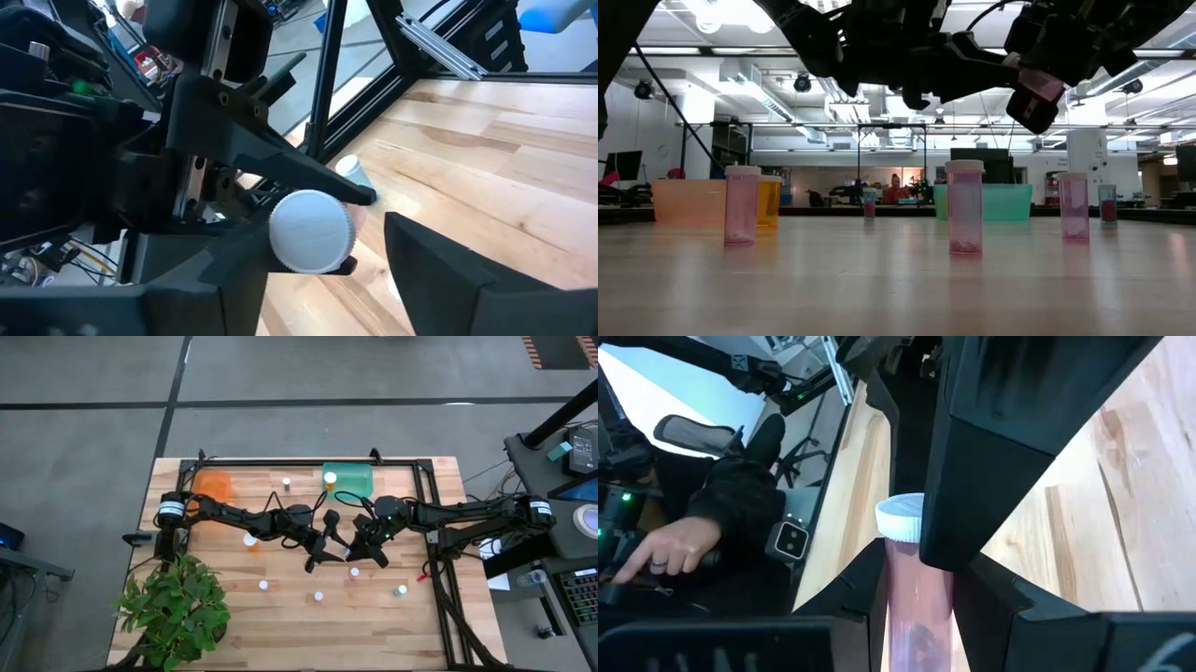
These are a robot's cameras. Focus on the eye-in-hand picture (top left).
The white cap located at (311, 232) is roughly 2.6 cm across.
